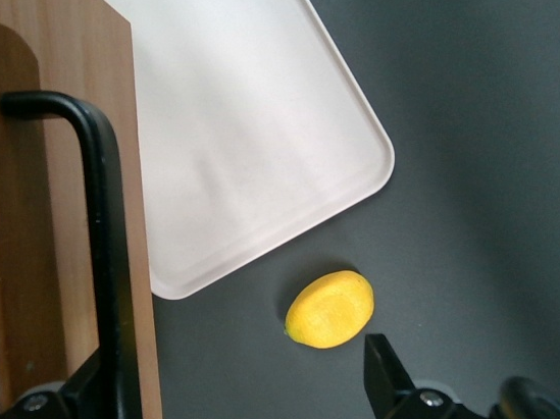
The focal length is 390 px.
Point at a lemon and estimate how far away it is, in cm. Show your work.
Location: (331, 309)
Edge pixels: (299, 342), (365, 277)
Span in pixels = sqrt((365 - 299)^2 + (342 - 277)^2) = 93 px
Physical span: about 8.2 cm
Distance = focal length * physical span / span in pixels = 390 * 8.2 / 93 = 34.4 cm
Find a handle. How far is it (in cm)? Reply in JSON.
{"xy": [106, 268], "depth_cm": 11.6}
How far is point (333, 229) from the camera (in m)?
0.37
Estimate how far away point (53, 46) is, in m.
0.16
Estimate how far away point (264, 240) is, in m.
0.38
